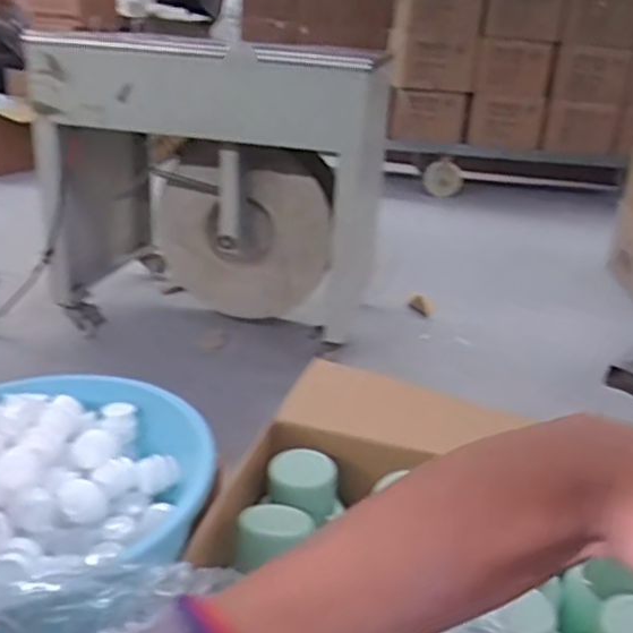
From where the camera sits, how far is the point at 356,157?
5.272 feet

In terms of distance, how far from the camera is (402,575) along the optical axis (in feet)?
0.895

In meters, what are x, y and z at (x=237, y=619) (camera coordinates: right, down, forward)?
(-0.029, 0.111, 0.249)

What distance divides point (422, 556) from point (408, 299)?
5.964ft

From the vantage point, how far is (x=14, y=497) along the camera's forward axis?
0.706 meters

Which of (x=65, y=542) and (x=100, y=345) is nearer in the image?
(x=65, y=542)

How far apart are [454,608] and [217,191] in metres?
1.474

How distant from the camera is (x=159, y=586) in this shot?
1.521ft

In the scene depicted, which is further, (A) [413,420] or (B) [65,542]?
(A) [413,420]

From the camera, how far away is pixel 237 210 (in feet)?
5.333

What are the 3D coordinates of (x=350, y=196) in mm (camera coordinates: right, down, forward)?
(88, -311, 1733)

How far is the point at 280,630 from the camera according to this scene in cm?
25.3

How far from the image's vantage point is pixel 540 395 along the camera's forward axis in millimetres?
1802

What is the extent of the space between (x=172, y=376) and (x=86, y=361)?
223 millimetres

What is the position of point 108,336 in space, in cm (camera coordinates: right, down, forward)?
(-54.9, 5.3, 177.9)

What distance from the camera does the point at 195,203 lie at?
200.8cm

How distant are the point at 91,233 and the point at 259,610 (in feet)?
5.759

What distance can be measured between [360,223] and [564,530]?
155.6 centimetres

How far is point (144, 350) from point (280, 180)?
590mm

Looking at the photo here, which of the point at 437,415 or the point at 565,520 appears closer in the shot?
the point at 565,520

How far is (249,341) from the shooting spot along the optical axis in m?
1.790

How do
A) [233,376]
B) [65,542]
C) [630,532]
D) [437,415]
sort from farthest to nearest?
[233,376]
[437,415]
[65,542]
[630,532]

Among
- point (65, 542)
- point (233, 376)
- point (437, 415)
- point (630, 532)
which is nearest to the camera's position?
point (630, 532)
